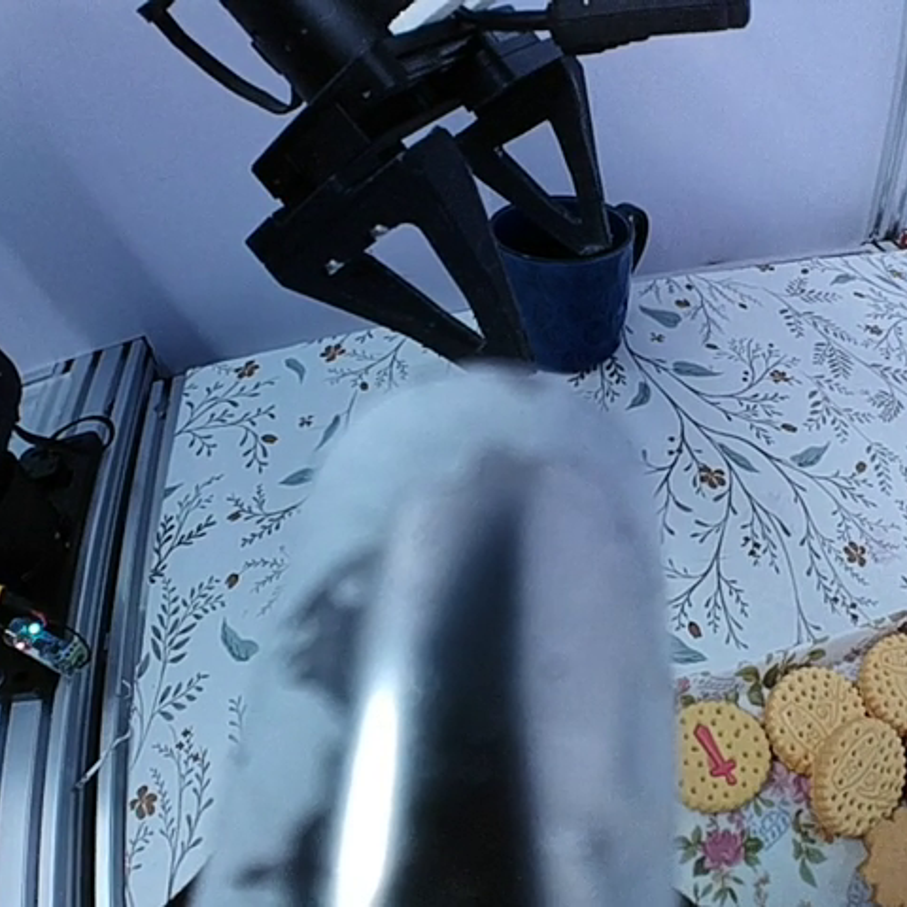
If they were matching objects, which would take up fewer pixels in this wrist-camera shot, the dark blue cup at x=571, y=297 or the brown cookie at x=904, y=868?
the dark blue cup
Going from the bottom of the image toward the top, which do you get to later: the brown cookie at x=904, y=868 or the dark blue cup at x=571, y=297?
the dark blue cup
If two balls were rolled at equal speed straight from the camera, one to the dark blue cup at x=571, y=297 and one to the brown cookie at x=904, y=868, which object would be hit later, the brown cookie at x=904, y=868 or the dark blue cup at x=571, y=297?
the dark blue cup
Compared with the dark blue cup at x=571, y=297, does the brown cookie at x=904, y=868 have more room between it and the photo's bottom edge?
no
Sweeping across the image from its left edge, which of the brown cookie at x=904, y=868 or the dark blue cup at x=571, y=297 would the gripper draw level with first?
the dark blue cup
Imagine a barrier running down the left edge of the frame. Which would be nearer to it sideways, the brown cookie at x=904, y=868 or the dark blue cup at x=571, y=297?
the dark blue cup
